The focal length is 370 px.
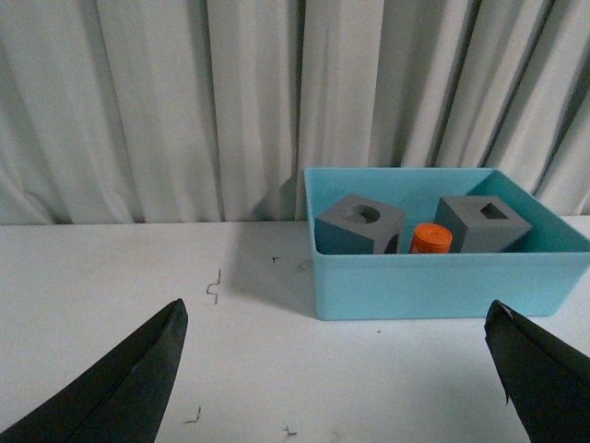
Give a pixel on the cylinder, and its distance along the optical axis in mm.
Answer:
(430, 239), 447 mm

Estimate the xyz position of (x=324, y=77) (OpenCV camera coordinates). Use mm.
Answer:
(41, -203, 497)

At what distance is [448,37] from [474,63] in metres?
0.057

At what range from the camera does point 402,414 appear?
1.126 ft

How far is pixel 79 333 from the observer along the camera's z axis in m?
0.429

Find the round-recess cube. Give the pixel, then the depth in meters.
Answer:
[359, 226], 0.466 meters

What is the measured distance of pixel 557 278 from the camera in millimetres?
411

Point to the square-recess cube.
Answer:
(480, 222)

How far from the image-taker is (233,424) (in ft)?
1.104

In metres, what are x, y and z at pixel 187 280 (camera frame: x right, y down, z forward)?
(-0.149, 0.074, 0.512)

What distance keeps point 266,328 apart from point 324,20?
38.5 centimetres

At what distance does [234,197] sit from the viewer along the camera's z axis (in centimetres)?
61.1

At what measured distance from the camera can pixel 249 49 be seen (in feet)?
1.568

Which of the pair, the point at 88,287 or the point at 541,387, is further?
the point at 88,287

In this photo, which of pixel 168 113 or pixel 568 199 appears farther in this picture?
pixel 568 199

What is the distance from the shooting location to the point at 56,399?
0.214 ft

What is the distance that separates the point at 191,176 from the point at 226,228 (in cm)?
10.3

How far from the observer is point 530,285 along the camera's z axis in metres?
0.417

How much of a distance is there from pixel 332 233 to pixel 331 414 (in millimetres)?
215

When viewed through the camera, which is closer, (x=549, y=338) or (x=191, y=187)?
(x=549, y=338)

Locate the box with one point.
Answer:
(442, 281)
